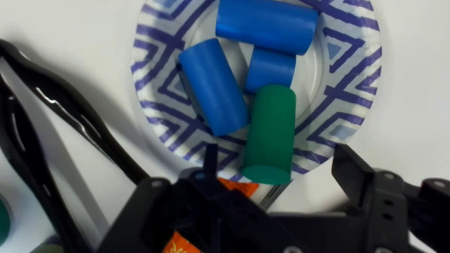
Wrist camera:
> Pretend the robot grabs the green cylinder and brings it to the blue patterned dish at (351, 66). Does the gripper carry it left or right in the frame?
right
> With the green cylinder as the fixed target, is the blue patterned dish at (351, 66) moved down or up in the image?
down
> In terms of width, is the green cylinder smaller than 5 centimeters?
yes
